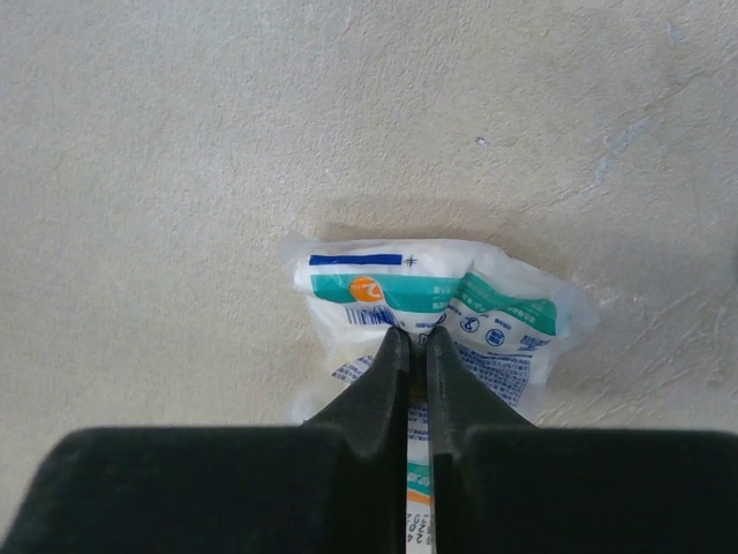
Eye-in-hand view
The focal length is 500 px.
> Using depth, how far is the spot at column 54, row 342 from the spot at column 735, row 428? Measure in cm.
The distance is about 23.5 cm.
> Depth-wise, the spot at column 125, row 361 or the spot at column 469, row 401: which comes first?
It looks like the spot at column 469, row 401 is nearer.
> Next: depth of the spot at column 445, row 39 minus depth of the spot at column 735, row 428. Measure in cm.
My estimate is -3.0 cm.
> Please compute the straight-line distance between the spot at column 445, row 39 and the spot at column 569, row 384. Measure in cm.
About 11.1 cm apart.
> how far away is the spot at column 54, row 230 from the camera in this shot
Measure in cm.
That's 16.5 cm.
